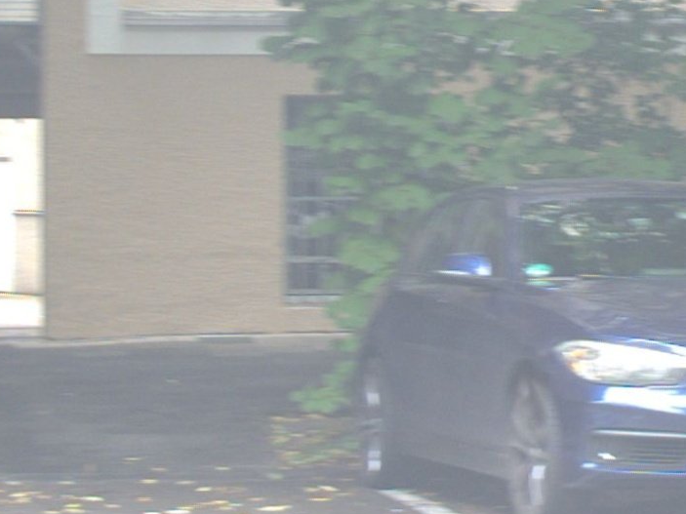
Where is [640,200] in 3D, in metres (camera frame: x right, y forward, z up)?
(1.28, 14.41, 0.24)

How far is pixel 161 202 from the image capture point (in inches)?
911

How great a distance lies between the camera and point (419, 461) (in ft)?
50.7

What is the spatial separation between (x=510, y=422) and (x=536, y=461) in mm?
326

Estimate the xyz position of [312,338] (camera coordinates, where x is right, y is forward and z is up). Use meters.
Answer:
(-0.20, 22.76, -0.55)

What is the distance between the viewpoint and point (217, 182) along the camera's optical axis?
23194mm

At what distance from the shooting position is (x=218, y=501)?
14983 millimetres

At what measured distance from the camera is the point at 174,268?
2317cm

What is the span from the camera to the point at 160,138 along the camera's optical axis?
75.9 feet

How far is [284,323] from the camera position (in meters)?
23.2

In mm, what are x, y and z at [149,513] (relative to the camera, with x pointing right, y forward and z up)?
(-824, 14364, -1089)

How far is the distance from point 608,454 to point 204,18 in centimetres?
1109

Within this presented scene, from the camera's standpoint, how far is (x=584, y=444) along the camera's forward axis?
12630mm

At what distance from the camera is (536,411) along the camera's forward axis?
13.2 metres
